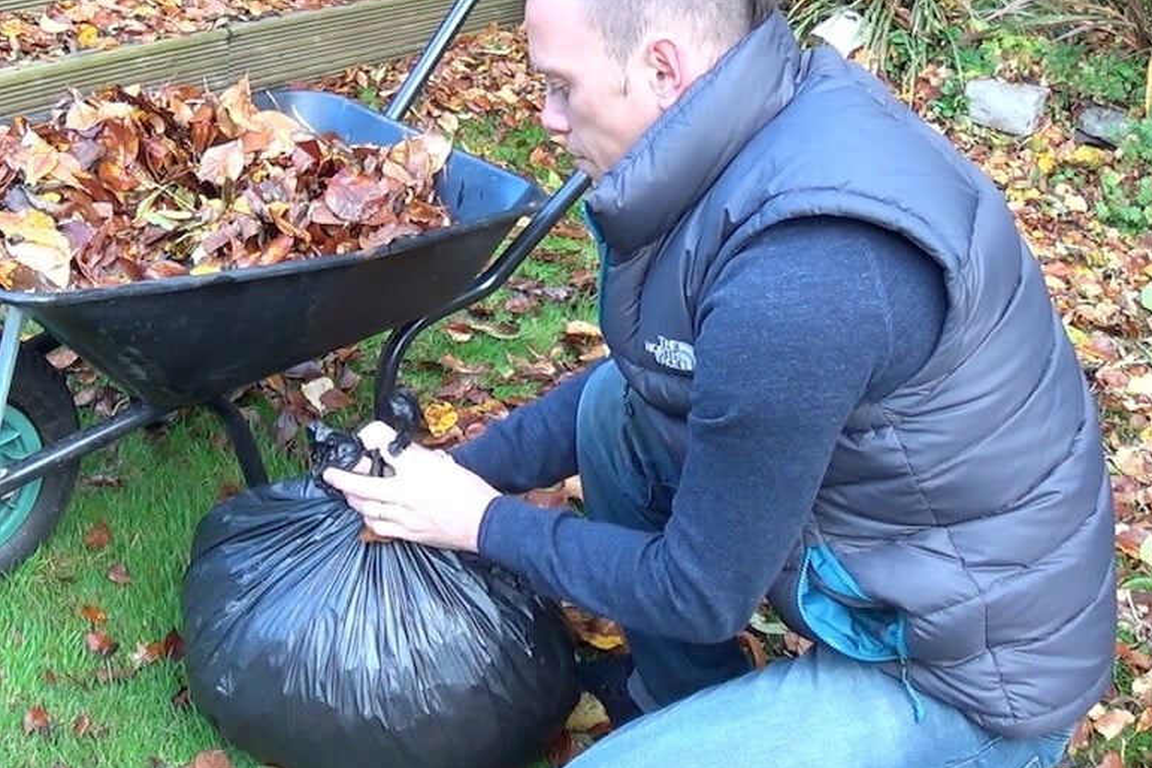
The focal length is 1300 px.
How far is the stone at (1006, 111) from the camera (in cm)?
512.9
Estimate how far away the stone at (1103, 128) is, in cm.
509.8
